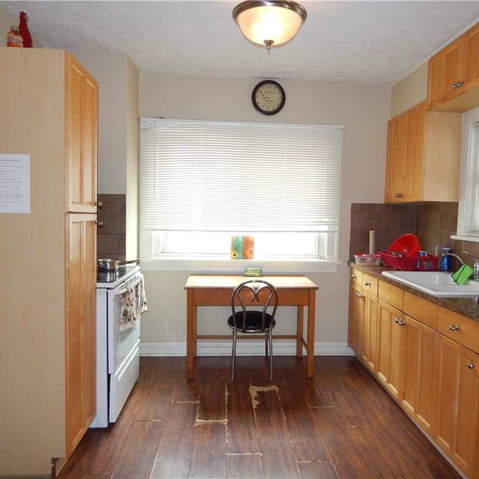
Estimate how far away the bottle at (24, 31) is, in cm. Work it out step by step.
Edges: (20, 11), (28, 47)
Physical size ≈ 20.0 cm
Apparent size = sqrt((28 - 20)^2 + (47 - 11)^2) = 37 px
Focal length ≈ 420 px
Distance from the camera = focal length * physical size / apparent size = 420 * 20.0 / 37 = 227.0 cm
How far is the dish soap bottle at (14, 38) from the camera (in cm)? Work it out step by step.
Edges: (14, 26), (14, 47)
Physical size ≈ 10.6 cm
Apparent size = 47 - 26 = 21 px
Distance from the camera = focal length * physical size / apparent size = 420 * 10.6 / 21 = 212.0 cm
